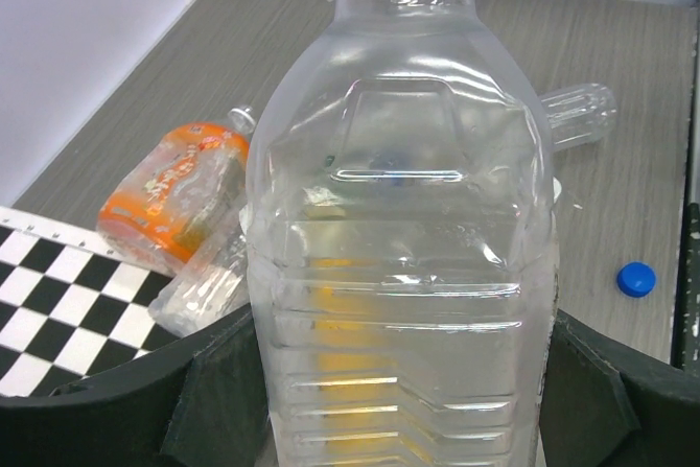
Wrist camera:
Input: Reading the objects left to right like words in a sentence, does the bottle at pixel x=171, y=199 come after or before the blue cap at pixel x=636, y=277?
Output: before
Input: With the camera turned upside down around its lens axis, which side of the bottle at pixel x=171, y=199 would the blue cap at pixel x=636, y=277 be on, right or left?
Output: left
